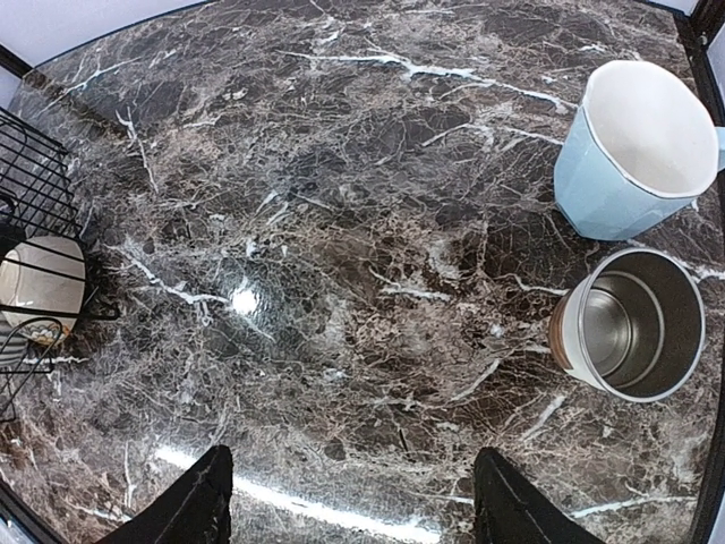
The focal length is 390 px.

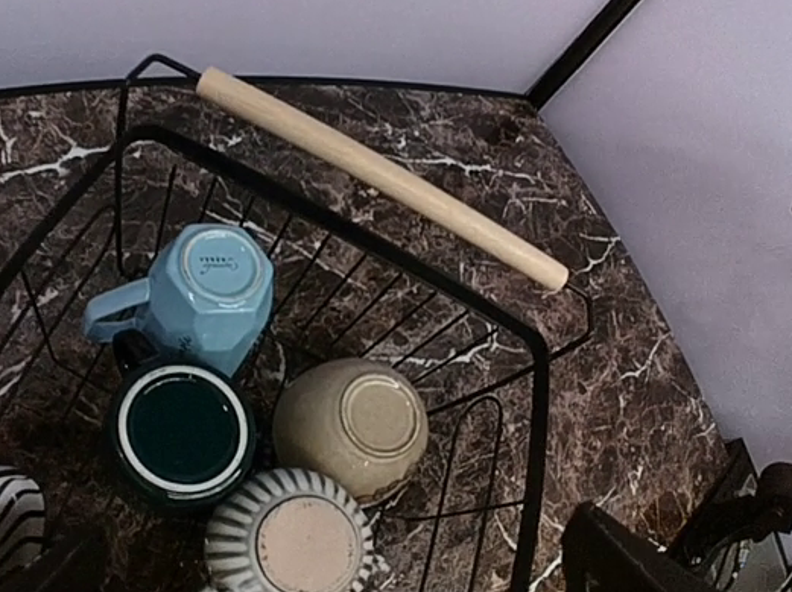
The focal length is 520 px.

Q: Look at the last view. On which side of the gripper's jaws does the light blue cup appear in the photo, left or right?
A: left
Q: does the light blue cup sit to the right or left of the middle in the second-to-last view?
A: right
